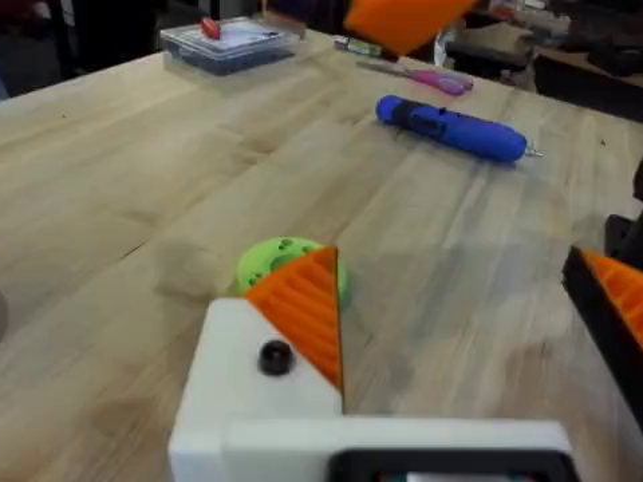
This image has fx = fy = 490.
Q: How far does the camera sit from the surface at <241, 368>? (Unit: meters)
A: The camera is 0.151m from the surface at <241, 368>.
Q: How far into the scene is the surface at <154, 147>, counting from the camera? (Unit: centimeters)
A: Somewhere near 55.7cm.
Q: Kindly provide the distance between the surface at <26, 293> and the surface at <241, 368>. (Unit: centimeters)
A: About 28.7cm apart.
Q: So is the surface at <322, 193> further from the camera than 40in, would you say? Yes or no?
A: No
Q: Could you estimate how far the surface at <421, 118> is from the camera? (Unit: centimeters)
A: The depth is 65.0cm.
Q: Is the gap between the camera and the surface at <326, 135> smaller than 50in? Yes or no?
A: Yes
